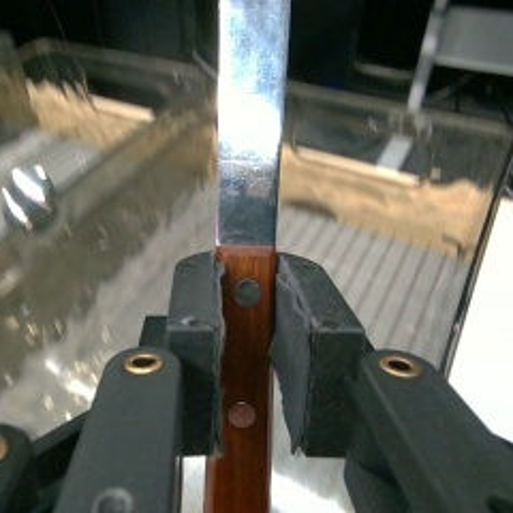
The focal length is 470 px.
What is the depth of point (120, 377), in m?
0.066
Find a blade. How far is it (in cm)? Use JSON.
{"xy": [244, 112], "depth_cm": 8.6}
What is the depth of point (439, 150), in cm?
24.3
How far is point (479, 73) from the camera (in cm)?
159.2
